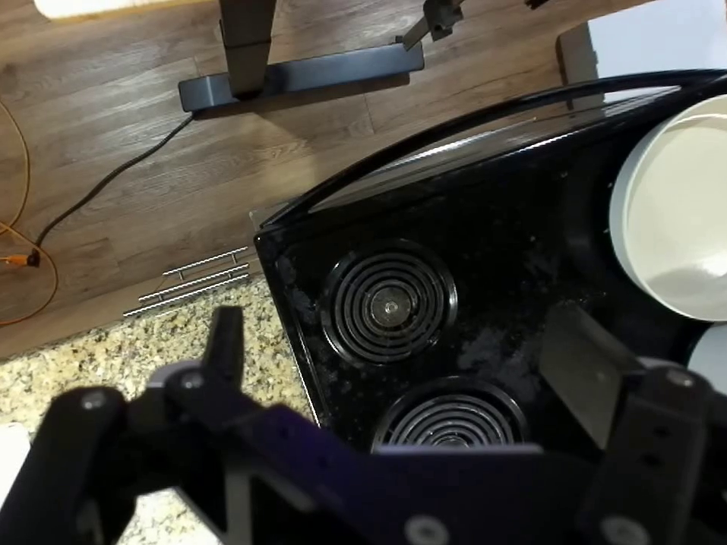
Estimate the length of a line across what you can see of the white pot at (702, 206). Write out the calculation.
Actual span ≈ 26.2 cm
Edge pixels: (692, 108), (692, 317)
Apparent span = 317 - 108 = 209 px
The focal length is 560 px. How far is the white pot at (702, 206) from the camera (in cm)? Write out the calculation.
Depth = focal length * actual span / apparent span = 560 * 26.2 / 209 = 70.2 cm
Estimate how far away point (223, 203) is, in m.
1.58
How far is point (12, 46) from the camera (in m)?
1.48
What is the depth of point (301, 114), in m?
1.57
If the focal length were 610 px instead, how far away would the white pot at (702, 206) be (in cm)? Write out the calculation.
Depth = focal length * actual span / apparent span = 610 * 26.2 / 209 = 76.5 cm
